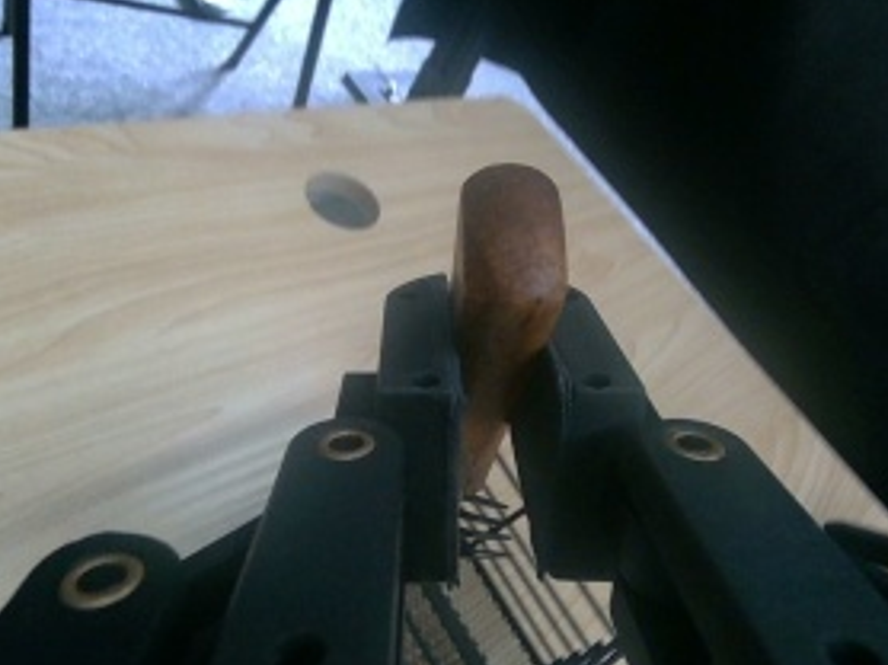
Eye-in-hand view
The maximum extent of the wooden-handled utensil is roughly 4 cm.
